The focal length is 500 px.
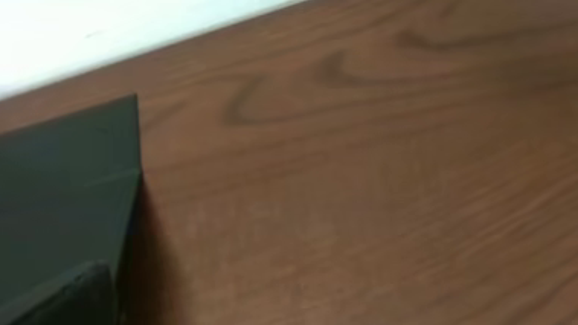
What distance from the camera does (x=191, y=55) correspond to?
473 mm

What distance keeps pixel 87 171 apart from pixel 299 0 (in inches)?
9.79

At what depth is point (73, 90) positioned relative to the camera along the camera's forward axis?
49.5 cm

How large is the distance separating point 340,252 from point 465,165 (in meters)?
0.117

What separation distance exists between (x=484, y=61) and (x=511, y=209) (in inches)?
4.95

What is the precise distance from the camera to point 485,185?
0.365 meters

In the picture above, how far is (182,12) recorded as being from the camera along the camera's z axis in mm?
475

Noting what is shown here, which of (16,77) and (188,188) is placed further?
(16,77)

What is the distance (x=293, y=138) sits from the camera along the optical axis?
0.419m

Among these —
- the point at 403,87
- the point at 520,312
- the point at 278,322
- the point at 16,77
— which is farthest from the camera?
the point at 16,77

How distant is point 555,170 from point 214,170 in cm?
27.3

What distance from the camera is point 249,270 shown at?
395 millimetres

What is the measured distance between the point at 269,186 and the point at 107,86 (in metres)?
0.196

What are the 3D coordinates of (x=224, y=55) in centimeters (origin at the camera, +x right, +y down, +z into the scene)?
(-5.8, -10.0, 46.3)

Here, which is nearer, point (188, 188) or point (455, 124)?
point (455, 124)

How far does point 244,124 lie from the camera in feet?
1.428

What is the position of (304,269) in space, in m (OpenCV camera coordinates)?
(0.013, 0.080, 0.384)

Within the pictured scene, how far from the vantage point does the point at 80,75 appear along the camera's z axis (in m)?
0.500

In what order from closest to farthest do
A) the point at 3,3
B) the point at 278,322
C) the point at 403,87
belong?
the point at 278,322, the point at 403,87, the point at 3,3

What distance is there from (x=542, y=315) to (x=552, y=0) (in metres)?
0.258

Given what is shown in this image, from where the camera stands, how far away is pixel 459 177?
1.219 feet

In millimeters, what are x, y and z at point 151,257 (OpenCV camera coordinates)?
(-108, 75, 421)

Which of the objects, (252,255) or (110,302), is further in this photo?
(252,255)
